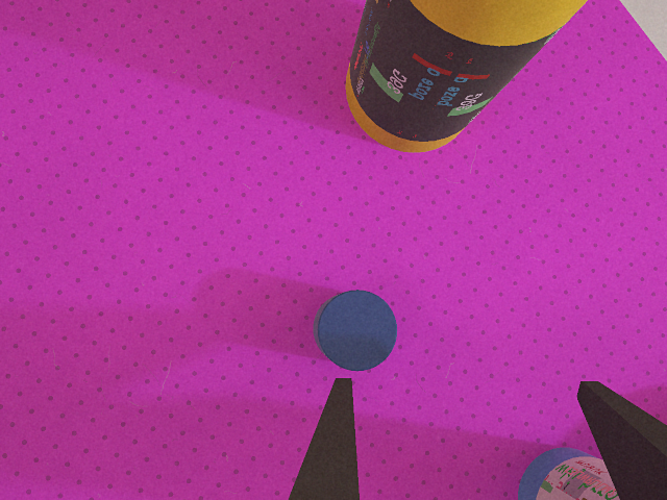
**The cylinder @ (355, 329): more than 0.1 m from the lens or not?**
yes

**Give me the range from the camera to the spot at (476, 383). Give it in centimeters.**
I'd estimate 21.9 cm.

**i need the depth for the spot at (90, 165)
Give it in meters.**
The camera is 0.215 m from the spot at (90, 165).

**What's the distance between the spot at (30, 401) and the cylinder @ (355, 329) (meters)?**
Looks like 0.130 m.

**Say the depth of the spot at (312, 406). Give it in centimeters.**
21.1 cm from the camera.

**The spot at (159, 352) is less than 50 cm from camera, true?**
yes

